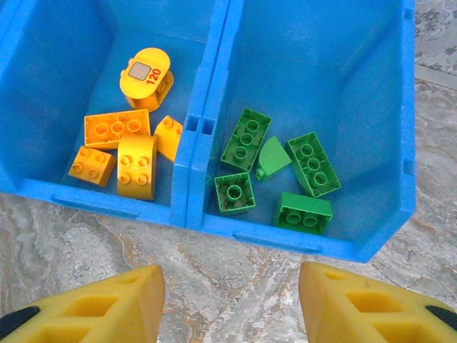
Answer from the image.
The green brick @ (311, 166) width? Answer in cm. Answer: 3.6 centimeters
Please compute the straight-line distance between the yellow-orange lego @ (93, 166) and the green brick @ (311, 166). Answer in cm. Answer: 21.8 centimeters
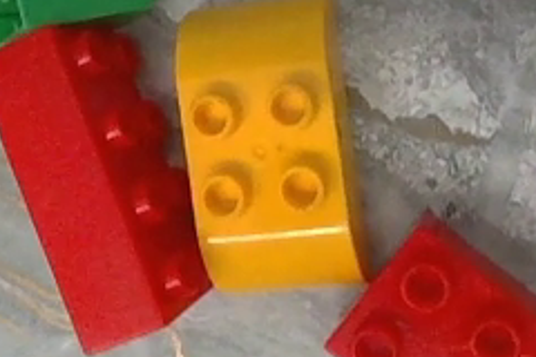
The yellow-orange lego @ (257, 63) width? Answer in cm. Answer: 3.3 centimeters
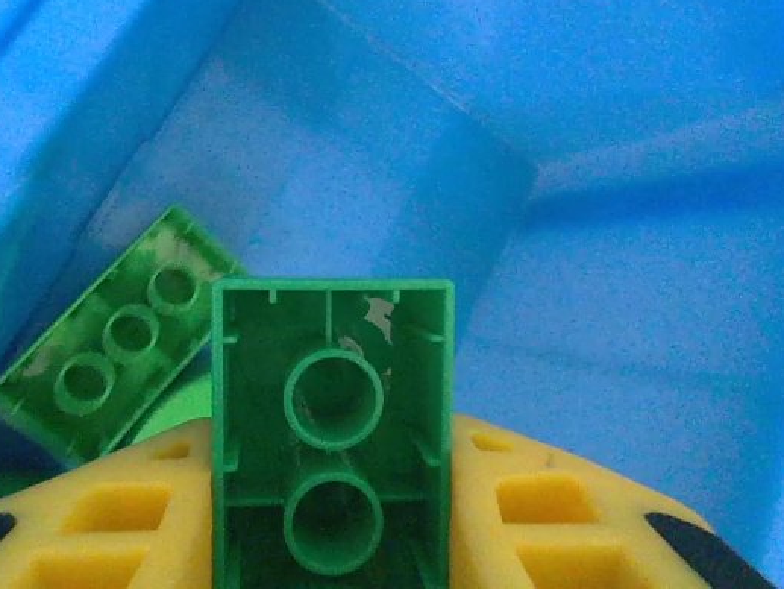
The green lego @ (102, 365) width? Answer in cm. Answer: 3.1 centimeters
